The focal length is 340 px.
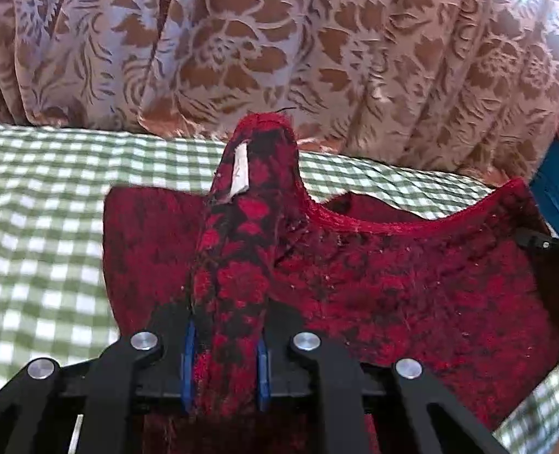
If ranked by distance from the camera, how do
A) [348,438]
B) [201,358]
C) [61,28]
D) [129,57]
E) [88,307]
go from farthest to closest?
[129,57], [61,28], [88,307], [201,358], [348,438]

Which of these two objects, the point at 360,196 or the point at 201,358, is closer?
the point at 201,358

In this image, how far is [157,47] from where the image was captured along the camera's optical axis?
1.223ft

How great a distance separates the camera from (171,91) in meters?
0.457

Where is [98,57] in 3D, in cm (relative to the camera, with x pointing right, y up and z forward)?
(-23.4, 22.5, 35.5)

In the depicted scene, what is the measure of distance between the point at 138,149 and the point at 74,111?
0.457 ft

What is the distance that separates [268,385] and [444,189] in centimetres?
66.5

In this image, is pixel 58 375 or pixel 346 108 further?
pixel 346 108

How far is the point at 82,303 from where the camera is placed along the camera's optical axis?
229mm

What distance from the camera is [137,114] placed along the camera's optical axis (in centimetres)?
44.2

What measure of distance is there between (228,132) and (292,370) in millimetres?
514

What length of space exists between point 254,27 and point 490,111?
0.544 m

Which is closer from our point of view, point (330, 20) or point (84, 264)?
point (84, 264)

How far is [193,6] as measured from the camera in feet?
1.192

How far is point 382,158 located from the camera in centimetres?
59.5

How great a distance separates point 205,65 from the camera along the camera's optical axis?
0.440m

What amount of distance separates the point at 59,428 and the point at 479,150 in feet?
2.909

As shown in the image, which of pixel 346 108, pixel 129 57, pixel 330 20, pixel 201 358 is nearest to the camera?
pixel 201 358

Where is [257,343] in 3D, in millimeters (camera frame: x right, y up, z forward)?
(-5, -30, 83)

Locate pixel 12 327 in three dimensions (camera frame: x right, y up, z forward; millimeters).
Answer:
(-191, -82, 183)

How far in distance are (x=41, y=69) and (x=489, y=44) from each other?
31.66 inches

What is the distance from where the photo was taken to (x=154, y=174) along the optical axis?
1.245 ft

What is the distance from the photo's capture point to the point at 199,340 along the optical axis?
86mm
